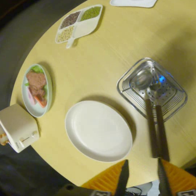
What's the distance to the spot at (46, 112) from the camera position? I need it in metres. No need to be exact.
0.40 metres.

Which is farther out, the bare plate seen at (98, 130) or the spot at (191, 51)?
The bare plate seen at (98, 130).

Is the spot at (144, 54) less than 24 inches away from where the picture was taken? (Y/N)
Y.

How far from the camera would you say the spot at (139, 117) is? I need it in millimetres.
275 millimetres.

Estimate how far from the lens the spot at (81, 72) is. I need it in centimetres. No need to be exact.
33 centimetres.

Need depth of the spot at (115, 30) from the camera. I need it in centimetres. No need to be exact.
27 centimetres.

